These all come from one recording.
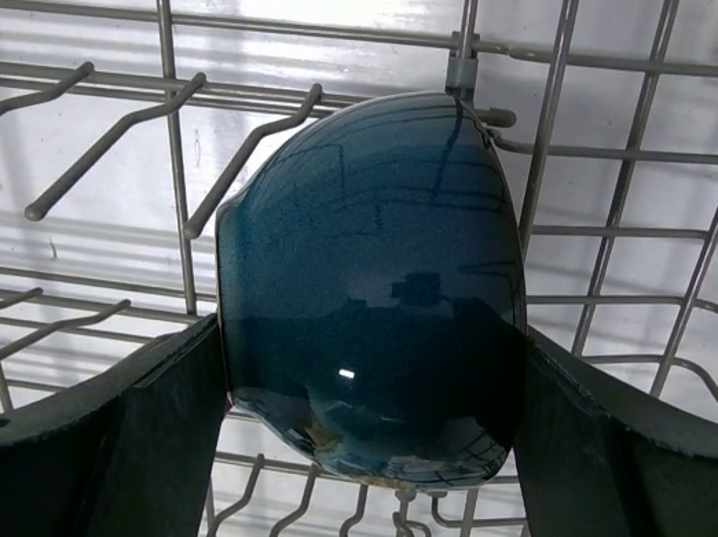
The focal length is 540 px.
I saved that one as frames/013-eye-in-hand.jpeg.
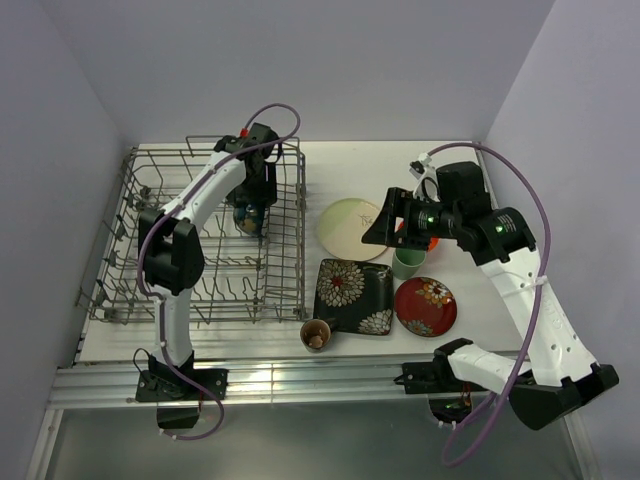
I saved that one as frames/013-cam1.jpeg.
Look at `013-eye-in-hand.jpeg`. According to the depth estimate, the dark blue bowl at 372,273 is 4.7 inches from the camera.
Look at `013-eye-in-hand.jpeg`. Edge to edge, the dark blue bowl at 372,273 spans 3.0 inches.
